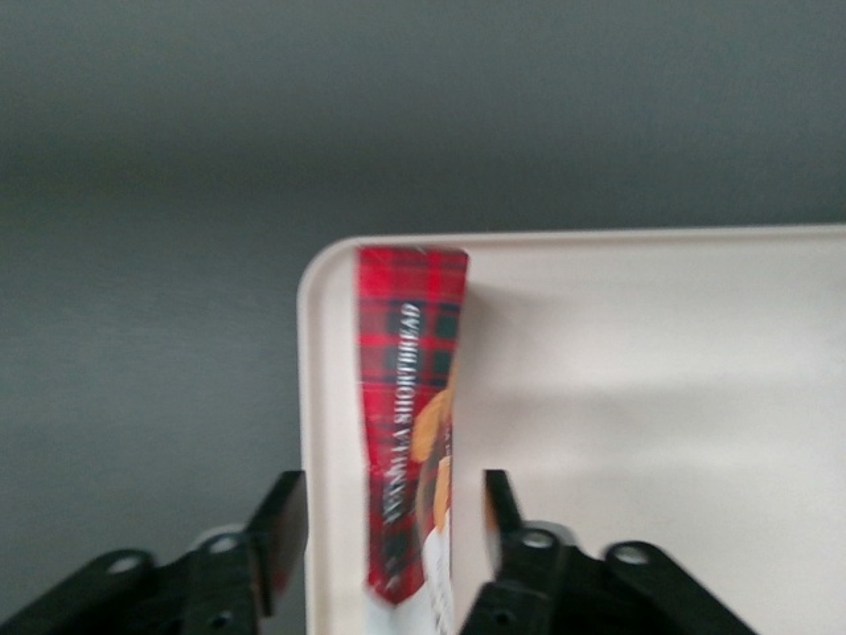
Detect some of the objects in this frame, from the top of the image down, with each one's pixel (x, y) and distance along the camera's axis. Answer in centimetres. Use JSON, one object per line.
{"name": "red plaid shortbread packet", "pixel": [410, 299], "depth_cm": 14.9}
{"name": "white plastic tray", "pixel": [684, 393], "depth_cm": 28.5}

